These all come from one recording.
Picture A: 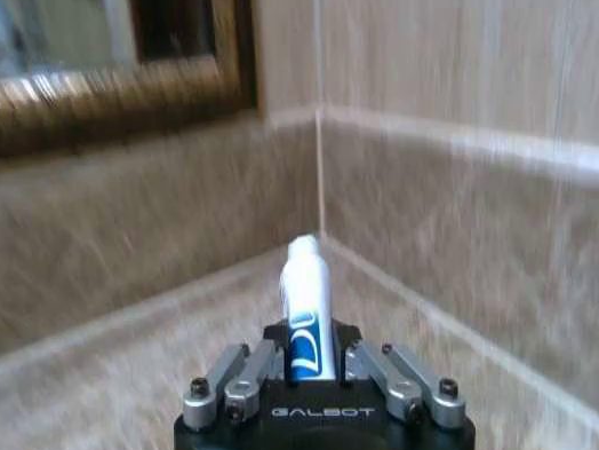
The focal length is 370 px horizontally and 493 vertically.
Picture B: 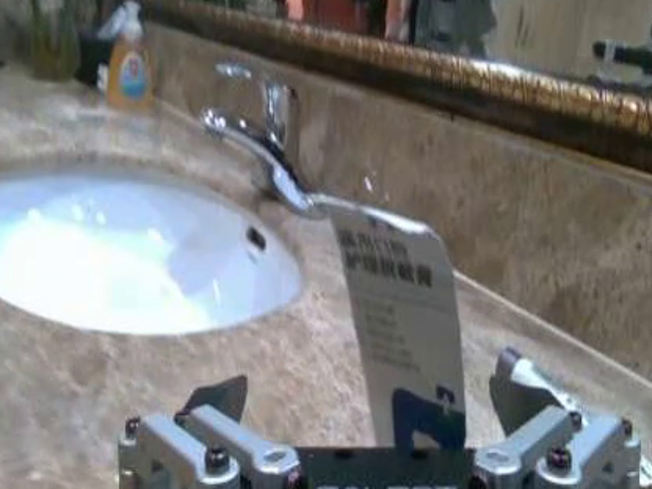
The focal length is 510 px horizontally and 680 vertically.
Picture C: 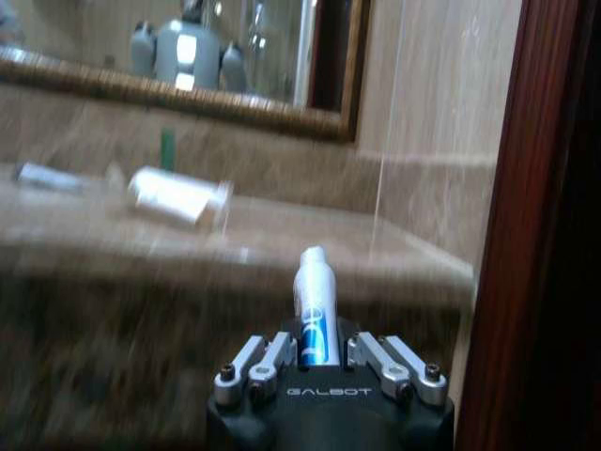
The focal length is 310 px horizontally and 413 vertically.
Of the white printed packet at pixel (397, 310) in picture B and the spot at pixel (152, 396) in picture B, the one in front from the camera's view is the white printed packet at pixel (397, 310) in picture B.
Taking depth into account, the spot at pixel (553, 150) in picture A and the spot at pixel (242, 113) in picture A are 28.3 centimetres apart.
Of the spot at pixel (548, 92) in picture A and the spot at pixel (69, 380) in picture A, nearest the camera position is the spot at pixel (548, 92) in picture A.
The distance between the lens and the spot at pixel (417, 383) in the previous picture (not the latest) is 21.3 centimetres.
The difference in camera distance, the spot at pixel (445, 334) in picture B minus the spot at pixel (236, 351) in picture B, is -18.6 centimetres.
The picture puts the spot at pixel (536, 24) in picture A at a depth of 24.3 centimetres.
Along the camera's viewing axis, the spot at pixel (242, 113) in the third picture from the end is 40.3 centimetres out.
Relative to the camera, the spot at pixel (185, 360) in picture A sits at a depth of 31.9 centimetres.
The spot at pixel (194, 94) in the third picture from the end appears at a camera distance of 36.2 centimetres.
